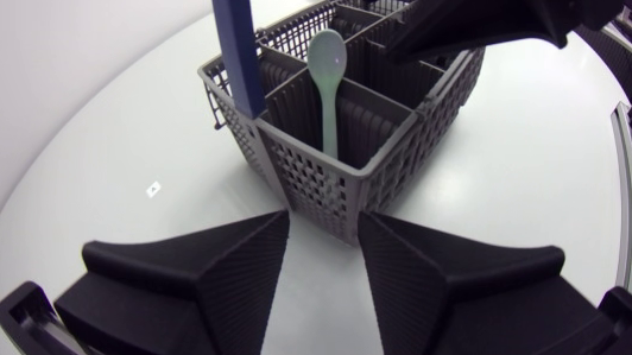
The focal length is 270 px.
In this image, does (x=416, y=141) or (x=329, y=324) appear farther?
(x=329, y=324)

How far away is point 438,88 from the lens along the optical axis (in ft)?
0.50

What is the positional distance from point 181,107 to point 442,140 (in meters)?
0.34

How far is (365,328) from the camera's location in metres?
0.18

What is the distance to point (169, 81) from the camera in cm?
38.2

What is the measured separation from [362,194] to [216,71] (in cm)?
14.8

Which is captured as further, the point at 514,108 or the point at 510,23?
the point at 514,108

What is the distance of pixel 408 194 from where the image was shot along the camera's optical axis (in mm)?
234

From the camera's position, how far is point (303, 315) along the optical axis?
189 mm

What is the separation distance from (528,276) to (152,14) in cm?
67.7

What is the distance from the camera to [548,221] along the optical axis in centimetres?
19.3

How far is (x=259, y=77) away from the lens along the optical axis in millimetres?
130

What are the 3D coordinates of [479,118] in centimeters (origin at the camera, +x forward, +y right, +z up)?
(27.2, 19.4, 6.6)

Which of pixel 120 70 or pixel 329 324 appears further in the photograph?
pixel 120 70

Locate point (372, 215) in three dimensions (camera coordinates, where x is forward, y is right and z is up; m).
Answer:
(0.102, 0.022, -0.015)

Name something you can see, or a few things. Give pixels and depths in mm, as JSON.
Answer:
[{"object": "cutlery basket", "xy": [324, 181], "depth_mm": 147}, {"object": "pale green spoon", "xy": [328, 74], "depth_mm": 161}]

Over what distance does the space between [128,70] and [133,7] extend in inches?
5.54

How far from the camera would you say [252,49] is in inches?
4.59
